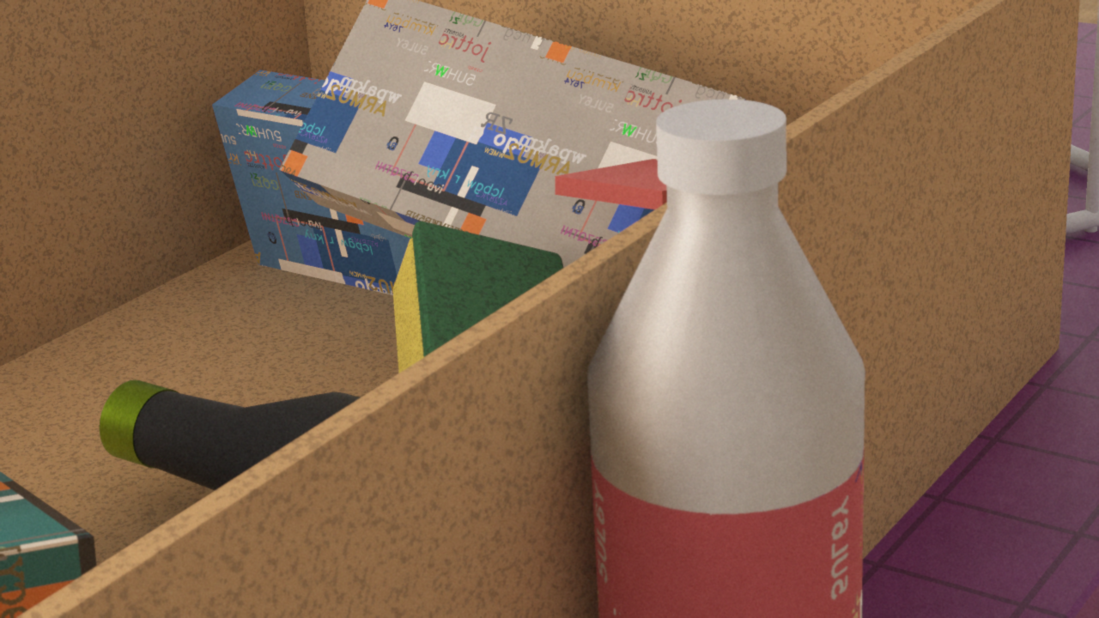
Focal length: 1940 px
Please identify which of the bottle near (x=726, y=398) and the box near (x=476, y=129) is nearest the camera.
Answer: the bottle
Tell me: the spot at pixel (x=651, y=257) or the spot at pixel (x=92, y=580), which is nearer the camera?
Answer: the spot at pixel (x=92, y=580)
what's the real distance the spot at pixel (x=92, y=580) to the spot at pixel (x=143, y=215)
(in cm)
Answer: 56.4 cm
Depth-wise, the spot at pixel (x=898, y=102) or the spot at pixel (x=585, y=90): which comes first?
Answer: the spot at pixel (x=898, y=102)
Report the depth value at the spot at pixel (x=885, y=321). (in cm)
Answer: 64.7 cm
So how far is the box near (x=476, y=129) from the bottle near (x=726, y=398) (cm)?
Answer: 34.5 cm
